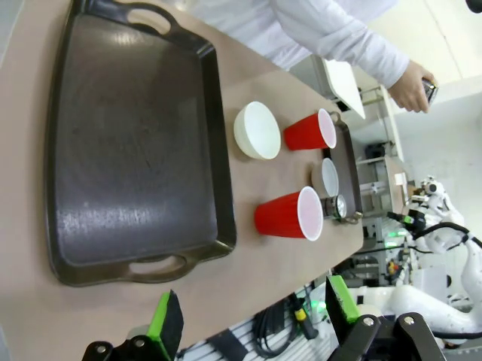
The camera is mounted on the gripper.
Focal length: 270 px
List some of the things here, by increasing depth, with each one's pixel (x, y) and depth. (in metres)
large black tray: [138, 188], 0.336 m
red plastic cup: [299, 214], 0.451 m
white bowl: [257, 131], 0.492 m
red plastic cup: [316, 131], 0.598 m
white bowl: [324, 178], 0.714 m
small dark tray: [342, 156], 1.006 m

